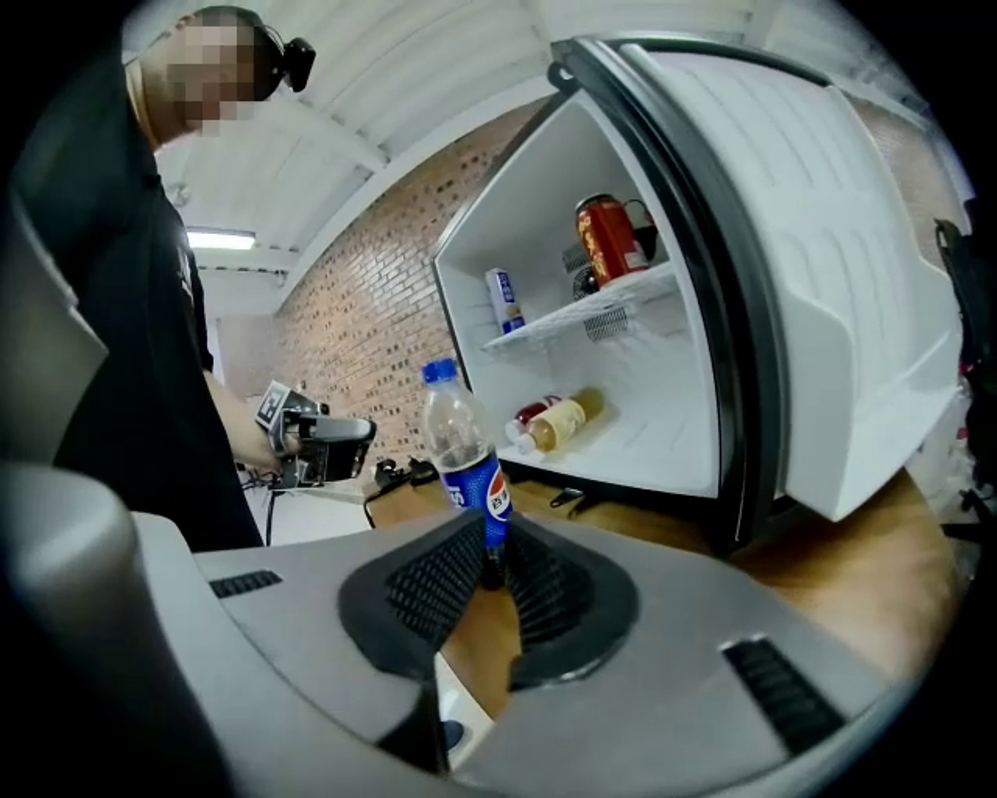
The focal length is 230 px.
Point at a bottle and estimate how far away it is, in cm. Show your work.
Location: (455, 423)
Opposite edges: (443, 481), (498, 464)
Apparent size = √((498 − 443)² + (481 − 464)²) = 58 px
Real size ≈ 5.4 cm
Distance from the camera = focal length × real size ÷ apparent size = 230 × 5.4 ÷ 58 = 21.4 cm
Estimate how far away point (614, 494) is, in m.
0.298
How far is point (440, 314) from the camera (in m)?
1.473
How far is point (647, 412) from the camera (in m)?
0.398
